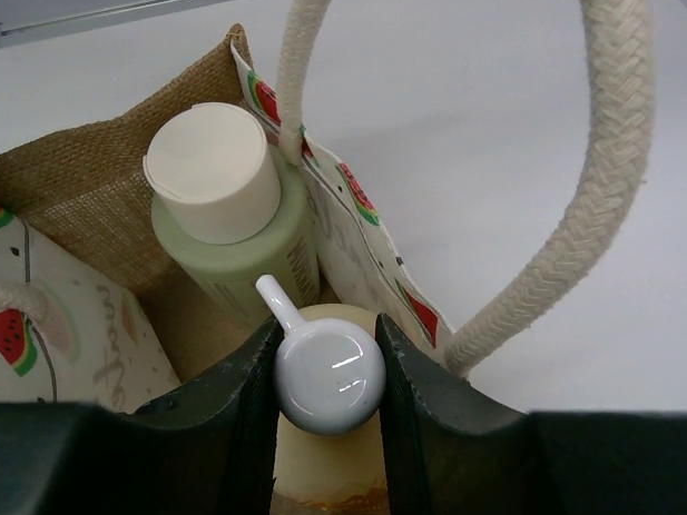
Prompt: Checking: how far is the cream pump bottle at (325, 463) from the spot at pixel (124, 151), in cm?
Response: 15.0 centimetres

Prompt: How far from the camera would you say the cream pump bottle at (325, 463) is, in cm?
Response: 15.4 centimetres

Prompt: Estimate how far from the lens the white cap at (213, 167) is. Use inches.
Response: 6.4 inches

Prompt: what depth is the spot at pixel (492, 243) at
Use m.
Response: 0.322 metres

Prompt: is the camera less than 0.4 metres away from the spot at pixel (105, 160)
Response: yes

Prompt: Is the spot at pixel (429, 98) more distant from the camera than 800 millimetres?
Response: no

